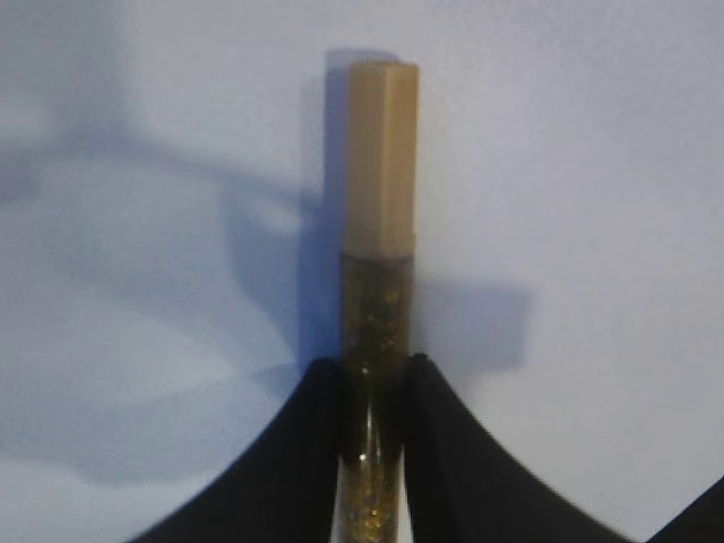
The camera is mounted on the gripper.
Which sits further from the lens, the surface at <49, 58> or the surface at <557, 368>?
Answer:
The surface at <557, 368>.
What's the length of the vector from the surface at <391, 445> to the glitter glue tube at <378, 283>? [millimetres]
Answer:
34 mm.
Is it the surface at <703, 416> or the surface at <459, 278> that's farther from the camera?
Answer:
The surface at <703, 416>.
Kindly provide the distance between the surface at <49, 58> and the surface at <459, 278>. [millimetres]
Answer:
84 mm.
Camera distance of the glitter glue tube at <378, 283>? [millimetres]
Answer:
102 mm.
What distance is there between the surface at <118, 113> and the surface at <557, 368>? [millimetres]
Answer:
106 mm.
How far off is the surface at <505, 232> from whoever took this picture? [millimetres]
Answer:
114 mm.
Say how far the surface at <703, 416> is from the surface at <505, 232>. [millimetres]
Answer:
78 mm.
